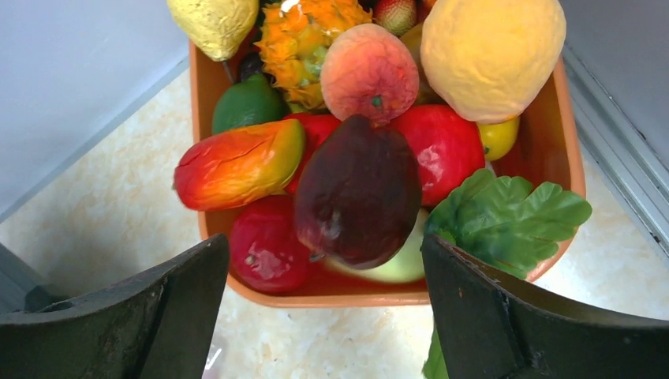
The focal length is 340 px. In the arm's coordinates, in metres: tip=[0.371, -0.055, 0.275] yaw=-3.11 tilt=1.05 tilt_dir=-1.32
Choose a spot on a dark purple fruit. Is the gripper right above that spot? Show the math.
Dark purple fruit: pixel (358, 193)
Where the gripper would land: (347, 239)
Error right in the picture ≈ 0.008 m
Error up in the picture ≈ 0.023 m
Picture right, in the arm's axes = (cos(yaw), sin(yaw)) = (cos(-3.11), sin(-3.11)) = (-1.000, -0.032)
Picture up, in the arm's axes = (-sin(yaw), cos(yaw)) = (0.032, -1.000)
Move = error right × picture right + error up × picture up = 0.008 × (-1.000, -0.032) + 0.023 × (0.032, -1.000) = (-0.007, -0.023) m
New position = tip + move = (0.371, -0.055) + (-0.007, -0.023) = (0.364, -0.078) m
Distance to move = √((-0.007)² + (-0.023)²) = 0.024 m
Lined up (within 0.02 m)? 0.024 ≥ 0.02, so no
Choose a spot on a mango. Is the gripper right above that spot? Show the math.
Mango: pixel (237, 166)
Where the gripper would land: (347, 239)
Error right in the picture ≈ -0.081 m
Error up in the picture ≈ 0.048 m
Picture right, in the arm's axes = (cos(yaw), sin(yaw)) = (cos(-3.11), sin(-3.11)) = (-1.000, -0.032)
Picture up, in the arm's axes = (-sin(yaw), cos(yaw)) = (0.032, -1.000)
Move = error right × picture right + error up × picture up = -0.081 × (-1.000, -0.032) + 0.048 × (0.032, -1.000) = (0.083, -0.045) m
New position = tip + move = (0.371, -0.055) + (0.083, -0.045) = (0.454, -0.100) m
Distance to move = √(0.083² + (-0.045)²) = 0.094 m
Lined up (within 0.02 m)? 0.094 ≥ 0.02, so no
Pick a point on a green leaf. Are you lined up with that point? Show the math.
Green leaf: pixel (507, 221)
Where the gripper would land: (347, 239)
Error right in the picture ≈ 0.082 m
Error up in the picture ≈ 0.010 m
Picture right, in the arm's axes = (cos(yaw), sin(yaw)) = (cos(-3.11), sin(-3.11)) = (-1.000, -0.032)
Picture up, in the arm's axes = (-sin(yaw), cos(yaw)) = (0.032, -1.000)
Move = error right × picture right + error up × picture up = 0.082 × (-1.000, -0.032) + 0.010 × (0.032, -1.000) = (-0.082, -0.013) m
New position = tip + move = (0.371, -0.055) + (-0.082, -0.013) = (0.289, -0.068) m
Distance to move = √((-0.082)² + (-0.013)²) = 0.083 m
Lined up (within 0.02 m)? 0.083 ≥ 0.02, so no
